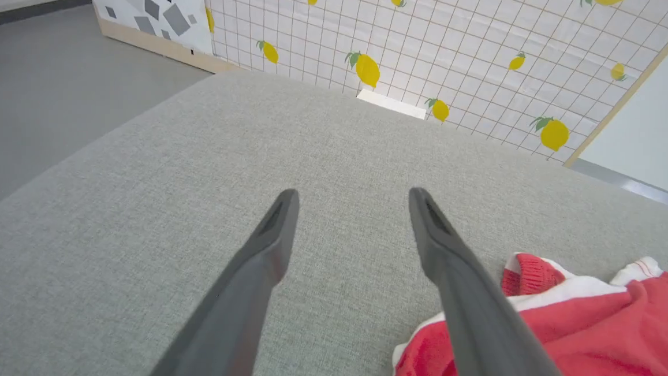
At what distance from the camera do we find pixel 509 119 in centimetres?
79.5

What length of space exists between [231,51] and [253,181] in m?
0.886

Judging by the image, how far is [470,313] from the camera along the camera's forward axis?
0.206 feet

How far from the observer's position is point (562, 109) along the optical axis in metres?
0.728

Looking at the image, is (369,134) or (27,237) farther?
(369,134)

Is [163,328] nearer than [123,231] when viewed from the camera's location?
Yes

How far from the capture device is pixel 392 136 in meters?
0.345

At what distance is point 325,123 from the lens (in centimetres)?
34.0

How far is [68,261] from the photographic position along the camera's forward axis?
19.1 cm

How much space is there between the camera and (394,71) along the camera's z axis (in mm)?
820

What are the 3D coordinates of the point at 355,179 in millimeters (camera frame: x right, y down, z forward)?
(21, -9, 275)

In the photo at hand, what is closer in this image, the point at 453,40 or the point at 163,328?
the point at 163,328

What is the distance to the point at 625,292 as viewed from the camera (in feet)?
0.607

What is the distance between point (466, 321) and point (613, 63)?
920mm

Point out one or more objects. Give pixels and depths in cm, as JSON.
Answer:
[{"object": "lemon-print grid", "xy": [466, 44], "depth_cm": 71.2}, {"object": "garment", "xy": [610, 320], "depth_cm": 16.7}]

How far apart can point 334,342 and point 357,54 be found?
2.688 ft

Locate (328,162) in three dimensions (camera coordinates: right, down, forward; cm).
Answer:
(-0.6, -2.7, 28.9)

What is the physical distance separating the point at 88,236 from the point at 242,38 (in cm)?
89.5
